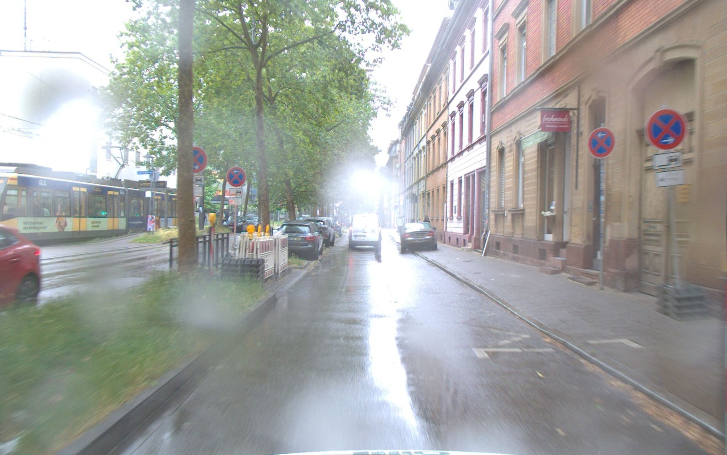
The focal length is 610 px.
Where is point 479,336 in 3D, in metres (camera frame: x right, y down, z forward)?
(1.51, 1.47, 8.38)

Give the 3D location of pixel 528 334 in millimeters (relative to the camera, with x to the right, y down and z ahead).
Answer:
(2209, 1467, 8525)

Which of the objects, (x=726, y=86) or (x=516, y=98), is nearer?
(x=726, y=86)

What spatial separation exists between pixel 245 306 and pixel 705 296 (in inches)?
270

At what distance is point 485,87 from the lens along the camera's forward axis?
1021 inches

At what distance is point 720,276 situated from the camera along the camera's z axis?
874cm

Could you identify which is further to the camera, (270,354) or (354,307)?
(354,307)

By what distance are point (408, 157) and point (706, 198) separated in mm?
58293

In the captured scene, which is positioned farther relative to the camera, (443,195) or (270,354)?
(443,195)

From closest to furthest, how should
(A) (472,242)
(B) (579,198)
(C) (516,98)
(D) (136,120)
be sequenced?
(B) (579,198) < (C) (516,98) < (A) (472,242) < (D) (136,120)

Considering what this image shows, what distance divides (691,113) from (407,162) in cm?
6086

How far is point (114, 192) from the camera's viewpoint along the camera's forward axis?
35491 mm

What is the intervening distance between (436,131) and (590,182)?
92.4 feet

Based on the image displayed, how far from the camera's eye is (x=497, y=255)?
2219cm

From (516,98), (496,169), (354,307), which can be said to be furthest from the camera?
(496,169)

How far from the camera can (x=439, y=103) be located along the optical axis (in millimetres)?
41625

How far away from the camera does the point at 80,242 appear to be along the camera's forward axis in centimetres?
3189

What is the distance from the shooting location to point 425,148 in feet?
164

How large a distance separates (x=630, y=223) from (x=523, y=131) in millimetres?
8272

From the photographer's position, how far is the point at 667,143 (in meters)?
9.03

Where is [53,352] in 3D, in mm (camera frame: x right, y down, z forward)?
(-3019, 1164, 5833)

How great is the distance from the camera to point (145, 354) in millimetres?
6166

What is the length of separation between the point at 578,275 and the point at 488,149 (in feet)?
37.6
